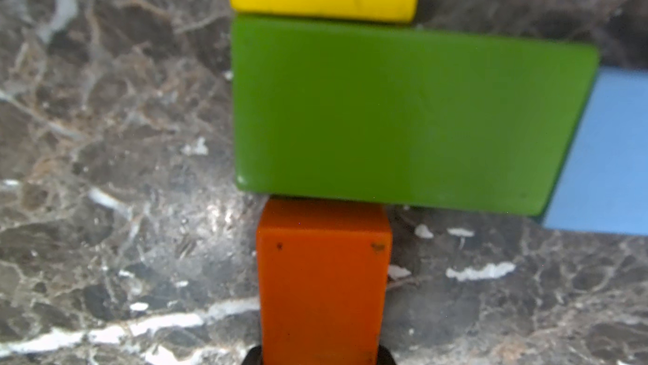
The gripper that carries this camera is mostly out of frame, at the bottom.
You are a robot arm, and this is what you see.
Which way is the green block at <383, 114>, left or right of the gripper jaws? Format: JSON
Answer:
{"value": "right"}
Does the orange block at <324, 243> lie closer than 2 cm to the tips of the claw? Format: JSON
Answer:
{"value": false}
